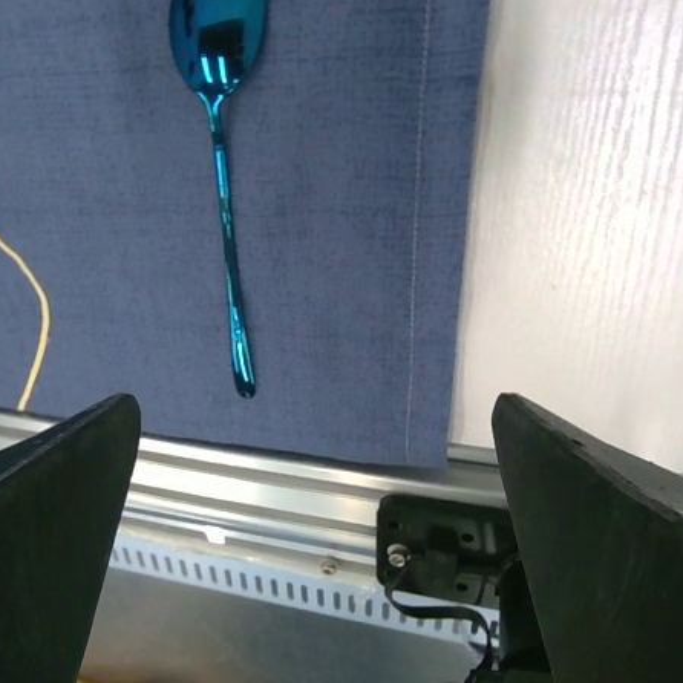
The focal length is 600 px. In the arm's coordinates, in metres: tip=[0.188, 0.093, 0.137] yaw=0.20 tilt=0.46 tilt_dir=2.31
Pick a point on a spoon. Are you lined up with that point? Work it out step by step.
Spoon: pixel (218, 8)
Where the gripper would land: (390, 238)
Error right in the picture ≈ -0.069 m
Error up in the picture ≈ 0.087 m
Picture right, in the arm's axes = (cos(yaw), sin(yaw)) = (cos(0.20), sin(0.20)) = (0.980, 0.199)
Picture up, in the arm's axes = (-sin(yaw), cos(yaw)) = (-0.199, 0.980)
Move = error right × picture right + error up × picture up = -0.069 × (0.980, 0.199) + 0.087 × (-0.199, 0.980) = (-0.085, 0.072) m
New position = tip + move = (0.188, 0.093) + (-0.085, 0.072) = (0.103, 0.165) m
Length of the move = √((-0.085)² + 0.072²) = 0.111 m
Lined up (within 0.02 m)? 0.111 ≥ 0.02, so no
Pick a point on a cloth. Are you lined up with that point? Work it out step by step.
Cloth: pixel (31, 265)
Where the gripper would land: (390, 238)
Error right in the picture ≈ -0.190 m
Error up in the picture ≈ -0.034 m
Picture right, in the arm's axes = (cos(yaw), sin(yaw)) = (cos(0.20), sin(0.20)) = (0.980, 0.199)
Picture up, in the arm's axes = (-sin(yaw), cos(yaw)) = (-0.199, 0.980)
Move = error right × picture right + error up × picture up = -0.190 × (0.980, 0.199) + (-0.034) × (-0.199, 0.980) = (-0.179, -0.071) m
New position = tip + move = (0.188, 0.093) + (-0.179, -0.071) = (0.009, 0.022) m
Length of the move = √((-0.179)² + (-0.071)²) = 0.193 m
Lined up (within 0.02 m)? 0.193 ≥ 0.02, so no
